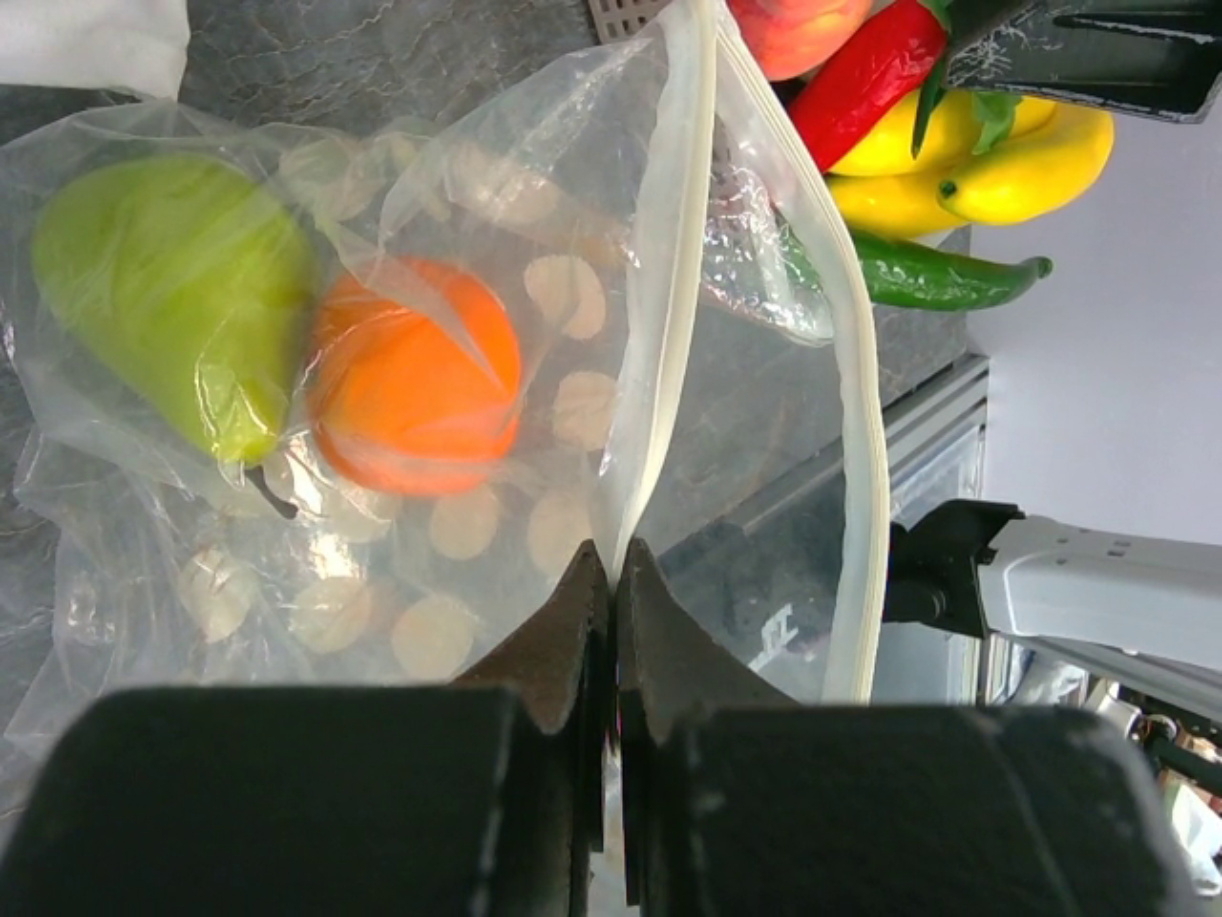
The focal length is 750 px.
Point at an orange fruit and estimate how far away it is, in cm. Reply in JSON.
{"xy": [413, 419], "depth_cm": 23.3}
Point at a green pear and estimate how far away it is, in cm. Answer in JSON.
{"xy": [172, 266], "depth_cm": 21.4}
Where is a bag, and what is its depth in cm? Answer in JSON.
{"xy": [346, 381], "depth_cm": 23.1}
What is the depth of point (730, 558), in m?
0.516
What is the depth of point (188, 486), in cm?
26.6
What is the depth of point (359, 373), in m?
0.230
